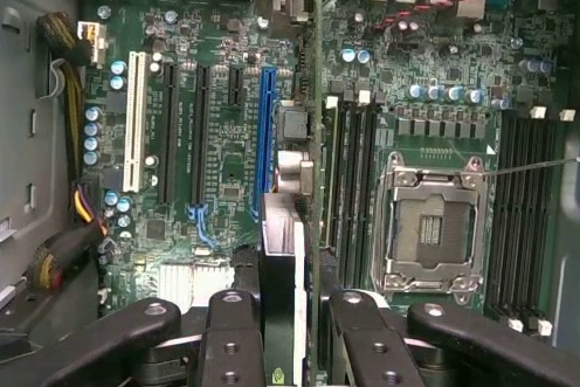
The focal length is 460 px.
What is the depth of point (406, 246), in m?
0.306
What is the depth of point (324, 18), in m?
0.297
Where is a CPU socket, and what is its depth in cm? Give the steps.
Position in the image: (429, 220)
Edge pixels: (426, 293), (433, 170)
Size in the image = √((433 − 426)² + (293 − 170)²) = 123 px
Actual size ≈ 8.3 cm
Depth = focal length × actual size / size in the image = 460 × 8.3 / 123 = 31.0 cm
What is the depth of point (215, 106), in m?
0.295
